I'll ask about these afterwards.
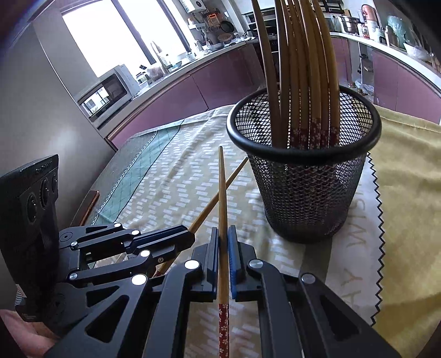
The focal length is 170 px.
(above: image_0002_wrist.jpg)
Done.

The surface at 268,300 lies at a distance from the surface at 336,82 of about 126 mm.
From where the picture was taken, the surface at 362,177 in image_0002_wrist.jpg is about 128 mm away.
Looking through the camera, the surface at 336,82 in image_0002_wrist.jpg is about 73 mm away.
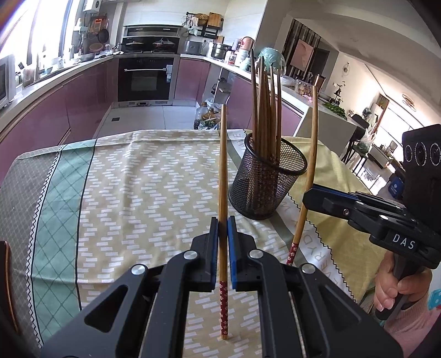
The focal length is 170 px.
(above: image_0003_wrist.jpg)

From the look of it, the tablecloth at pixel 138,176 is 242 mm from the camera.
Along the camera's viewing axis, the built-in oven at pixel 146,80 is 1816 mm out.
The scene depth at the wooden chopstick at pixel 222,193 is 130 mm.
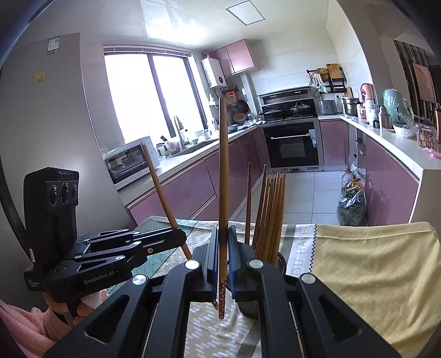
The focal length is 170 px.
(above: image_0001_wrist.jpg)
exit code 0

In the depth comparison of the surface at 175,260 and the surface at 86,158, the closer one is the surface at 175,260.
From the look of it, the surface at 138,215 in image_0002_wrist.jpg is 225 mm from the camera.
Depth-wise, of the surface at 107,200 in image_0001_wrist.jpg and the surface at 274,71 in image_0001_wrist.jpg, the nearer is the surface at 107,200 in image_0001_wrist.jpg.
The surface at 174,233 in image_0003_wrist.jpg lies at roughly 194 mm from the camera.
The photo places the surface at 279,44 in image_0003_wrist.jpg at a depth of 2382 mm.
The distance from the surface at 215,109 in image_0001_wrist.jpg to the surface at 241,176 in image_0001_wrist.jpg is 1188 mm.
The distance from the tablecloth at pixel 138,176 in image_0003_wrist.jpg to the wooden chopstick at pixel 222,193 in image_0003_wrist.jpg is 173 mm.
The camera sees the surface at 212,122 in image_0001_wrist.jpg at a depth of 2360 mm.
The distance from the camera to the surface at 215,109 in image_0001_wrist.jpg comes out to 2330 mm.
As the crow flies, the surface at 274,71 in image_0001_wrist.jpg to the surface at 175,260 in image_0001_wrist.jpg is 2931 mm.
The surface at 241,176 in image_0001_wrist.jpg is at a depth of 1903 mm.
